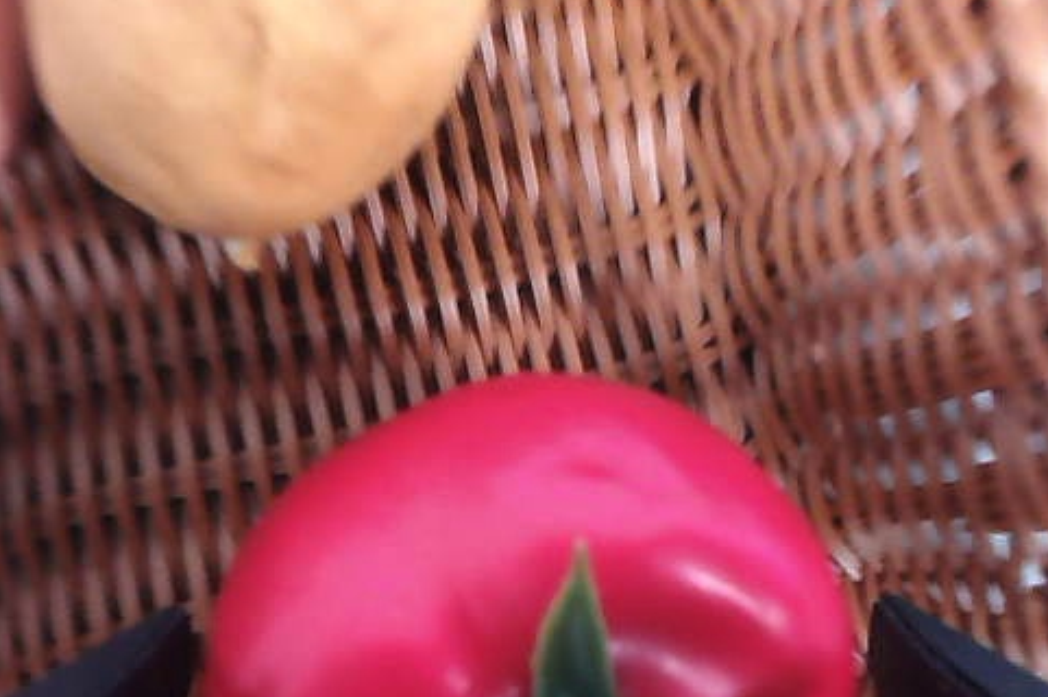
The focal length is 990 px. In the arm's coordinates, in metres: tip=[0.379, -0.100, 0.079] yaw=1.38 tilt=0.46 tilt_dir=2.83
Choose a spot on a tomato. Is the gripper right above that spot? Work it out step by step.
Tomato: pixel (521, 654)
Where the gripper would land: (542, 628)
Offset right in the image: about -0.004 m
Offset up in the image: about 0.002 m
Image right, in the arm's axes = (cos(yaw), sin(yaw)) = (cos(1.38), sin(1.38)) = (0.190, 0.982)
Image up, in the arm's axes = (-sin(yaw), cos(yaw)) = (-0.982, 0.190)
Move = offset right * image right + offset up * image up = -0.004 * (0.190, 0.982) + 0.002 * (-0.982, 0.190) = (-0.003, -0.004) m
New position = tip + move = (0.379, -0.100) + (-0.003, -0.004) = (0.376, -0.104) m
Length of the move = sqrt((-0.003)^2 + (-0.004)^2) = 0.005 m
Lined up (within 0.02 m)? 0.005 < 0.02, so yes
